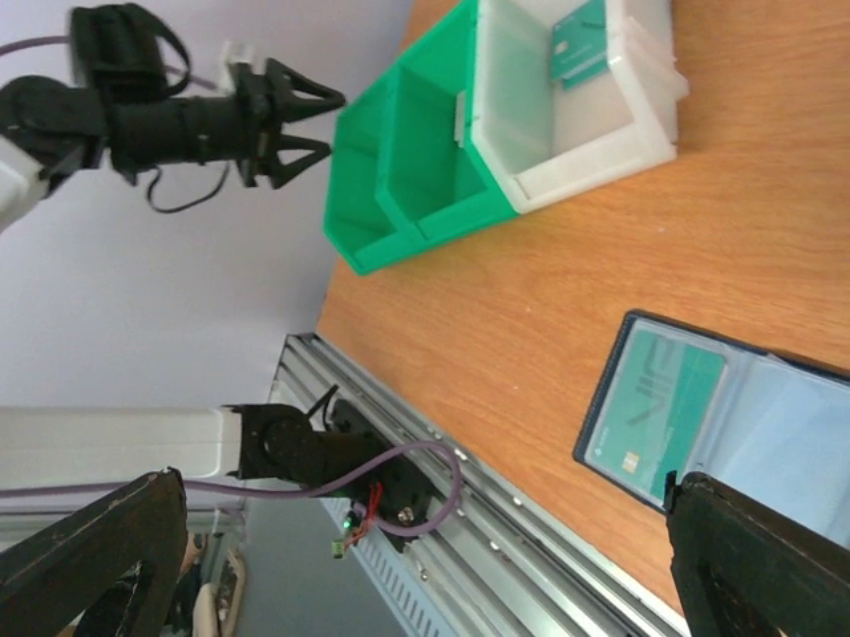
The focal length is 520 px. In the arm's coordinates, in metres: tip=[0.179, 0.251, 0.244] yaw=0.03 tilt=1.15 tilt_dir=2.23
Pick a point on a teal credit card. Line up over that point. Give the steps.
Teal credit card: pixel (666, 381)
Going straight down, the gripper lands at: (840, 512)
Offset right in the image ≈ -0.068 m
Offset up in the image ≈ 0.070 m
Image right, in the arm's axes = (cos(yaw), sin(yaw)) = (cos(0.03), sin(0.03)) = (1.000, 0.030)
Image up, in the arm's axes = (-sin(yaw), cos(yaw)) = (-0.030, 1.000)
Move = offset right × image right + offset up × image up = -0.068 × (1.000, 0.030) + 0.070 × (-0.030, 1.000) = (-0.070, 0.068) m
Target = tip + move = (0.179, 0.251) + (-0.070, 0.068) = (0.109, 0.319) m
Length of the move = √((-0.070)² + 0.068²) = 0.098 m
Lined up before moving (within 0.02 m)? 0.098 ≥ 0.02, so no
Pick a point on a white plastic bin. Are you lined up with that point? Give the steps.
White plastic bin: pixel (550, 142)
Going straight down, the gripper lands at: (840, 512)
Offset right in the image ≈ -0.123 m
Offset up in the image ≈ 0.272 m
Image right, in the arm's axes = (cos(yaw), sin(yaw)) = (cos(0.03), sin(0.03)) = (1.000, 0.030)
Image up, in the arm's axes = (-sin(yaw), cos(yaw)) = (-0.030, 1.000)
Move = offset right × image right + offset up × image up = -0.123 × (1.000, 0.030) + 0.272 × (-0.030, 1.000) = (-0.131, 0.268) m
Target = tip + move = (0.179, 0.251) + (-0.131, 0.268) = (0.048, 0.519) m
Length of the move = √((-0.131)² + 0.268²) = 0.298 m
Lined up (within 0.02 m)? 0.298 ≥ 0.02, so no
